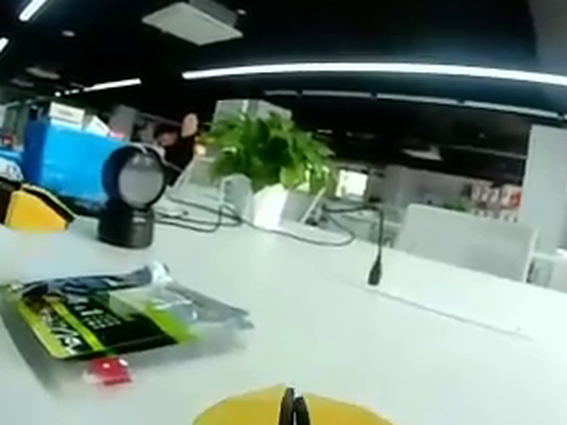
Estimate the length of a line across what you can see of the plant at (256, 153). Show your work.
Actual size ≈ 31.3 cm
Edges: (216, 153), (331, 153)
Size in pixels = 331 − 216 = 115 px
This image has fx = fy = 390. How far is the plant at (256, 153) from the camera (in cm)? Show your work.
Distance from the camera = focal length × actual size ÷ size in pixels = 390 × 31.3 ÷ 115 = 106.1 cm
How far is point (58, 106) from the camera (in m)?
0.66
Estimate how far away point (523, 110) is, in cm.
449.5
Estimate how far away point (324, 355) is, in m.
0.28
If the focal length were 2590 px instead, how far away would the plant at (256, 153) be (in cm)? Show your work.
Distance from the camera = focal length × actual size ÷ size in pixels = 2590 × 31.3 ÷ 115 = 704.9 cm
